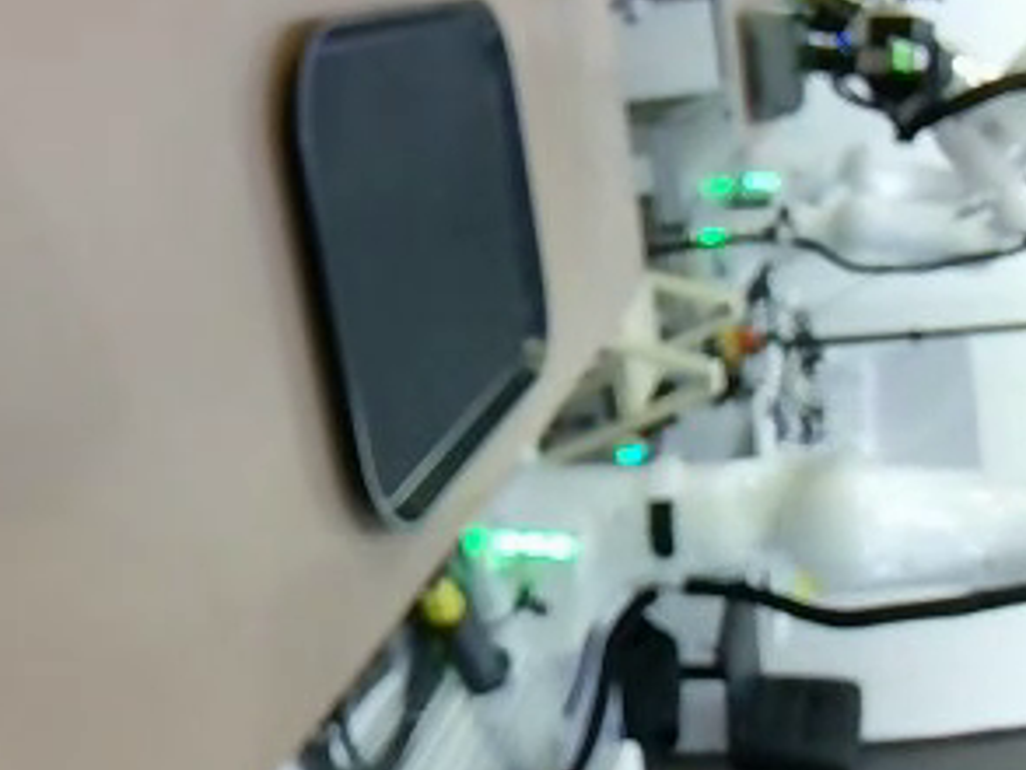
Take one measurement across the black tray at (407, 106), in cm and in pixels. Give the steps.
Actual span ≈ 25.8 cm
Opposite edges: (387, 16), (456, 470)
Span in pixels = sqrt((456 - 387)^2 + (470 - 16)^2) = 459 px
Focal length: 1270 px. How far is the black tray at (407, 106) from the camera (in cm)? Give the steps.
Distance from the camera = focal length * actual span / span in pixels = 1270 * 25.8 / 459 = 71.4 cm
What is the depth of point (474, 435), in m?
0.76
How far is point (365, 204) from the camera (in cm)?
63.1
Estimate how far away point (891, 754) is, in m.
4.05
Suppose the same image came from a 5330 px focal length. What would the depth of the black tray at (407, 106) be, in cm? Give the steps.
Distance from the camera = focal length * actual span / span in pixels = 5330 * 25.8 / 459 = 299.6 cm
